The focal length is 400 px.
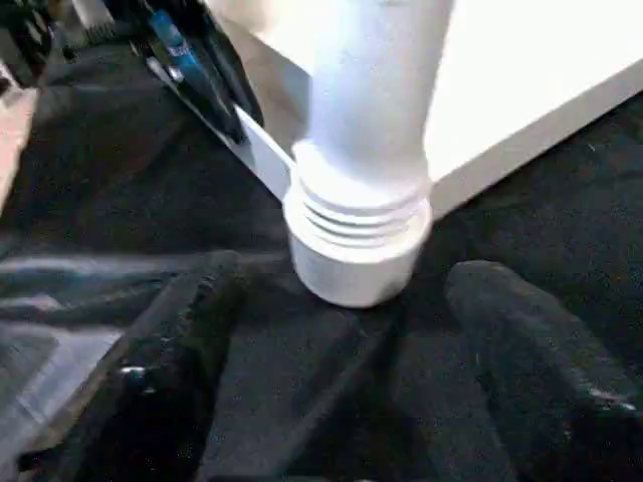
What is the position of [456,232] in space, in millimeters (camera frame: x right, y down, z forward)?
(67, -6, 196)

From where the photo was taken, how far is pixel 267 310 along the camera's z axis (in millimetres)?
172

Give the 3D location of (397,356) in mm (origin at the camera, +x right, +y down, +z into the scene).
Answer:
(30, 45, 158)

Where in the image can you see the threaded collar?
(360, 226)

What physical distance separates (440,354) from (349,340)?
0.121 feet

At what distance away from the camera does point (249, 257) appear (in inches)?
7.43

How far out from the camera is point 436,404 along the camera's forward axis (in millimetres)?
147

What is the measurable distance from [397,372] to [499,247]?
0.271 ft

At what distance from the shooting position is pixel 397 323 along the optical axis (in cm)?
16.7

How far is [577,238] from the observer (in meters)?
0.194

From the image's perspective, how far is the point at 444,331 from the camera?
16.4 centimetres

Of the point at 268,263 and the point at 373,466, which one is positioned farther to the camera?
the point at 268,263

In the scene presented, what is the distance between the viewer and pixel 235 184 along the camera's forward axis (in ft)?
0.713

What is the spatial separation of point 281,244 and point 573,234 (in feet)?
0.473

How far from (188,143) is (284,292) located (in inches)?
4.76

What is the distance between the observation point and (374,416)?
0.144 m
